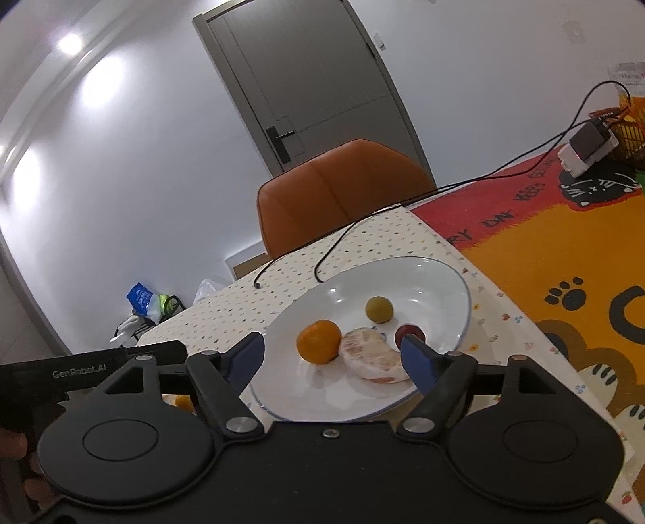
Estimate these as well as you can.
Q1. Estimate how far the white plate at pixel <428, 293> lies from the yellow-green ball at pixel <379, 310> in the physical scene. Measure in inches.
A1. 2.0 inches

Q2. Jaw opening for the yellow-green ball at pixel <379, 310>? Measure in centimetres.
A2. 2.7 centimetres

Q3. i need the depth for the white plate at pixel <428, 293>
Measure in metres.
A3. 0.276 metres

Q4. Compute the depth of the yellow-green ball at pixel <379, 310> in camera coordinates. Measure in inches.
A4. 11.2 inches

